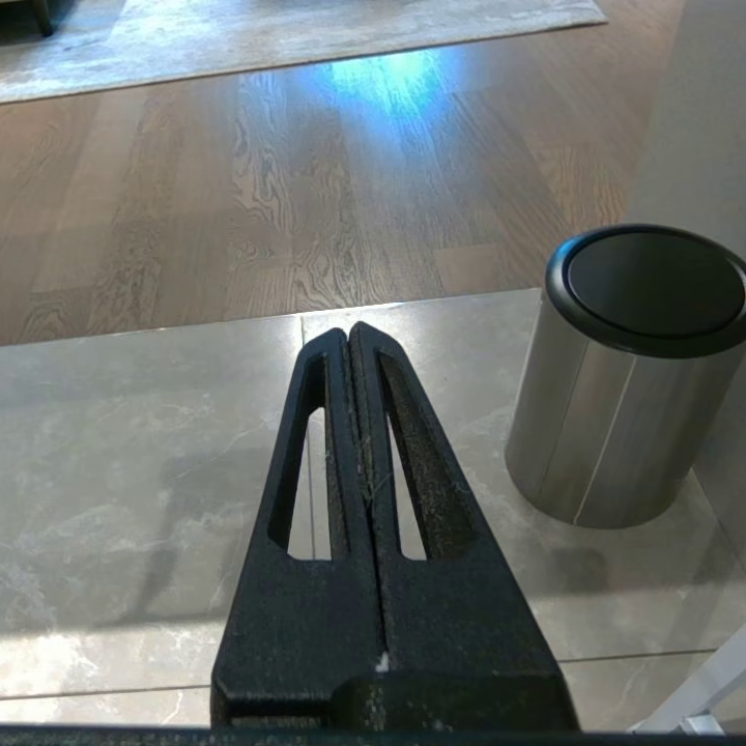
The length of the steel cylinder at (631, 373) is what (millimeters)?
My estimate is 359 millimeters.
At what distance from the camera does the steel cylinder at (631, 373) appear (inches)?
Looks like 25 inches.
